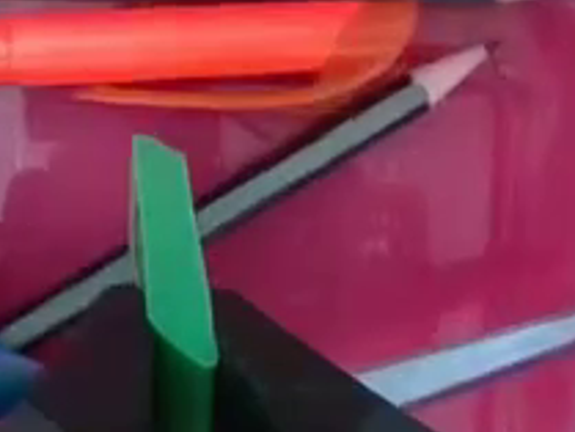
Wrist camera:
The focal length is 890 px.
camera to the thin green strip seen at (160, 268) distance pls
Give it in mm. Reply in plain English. The camera is 100 millimetres from the thin green strip seen at (160, 268).
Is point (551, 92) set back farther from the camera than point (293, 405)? yes
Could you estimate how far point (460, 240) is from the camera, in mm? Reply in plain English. I'd say 160 millimetres.
